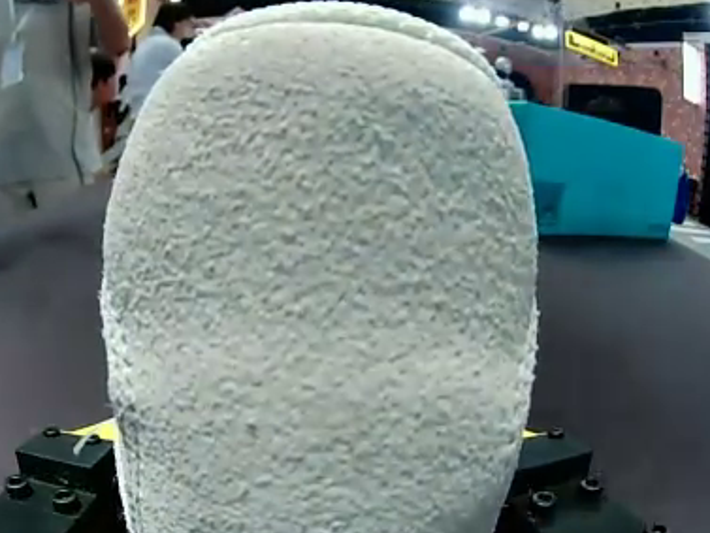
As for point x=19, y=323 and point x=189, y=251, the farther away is point x=19, y=323.
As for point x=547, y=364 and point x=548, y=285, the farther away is point x=548, y=285.
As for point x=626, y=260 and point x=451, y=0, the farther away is point x=451, y=0.
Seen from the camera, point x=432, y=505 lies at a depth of 5 centimeters.
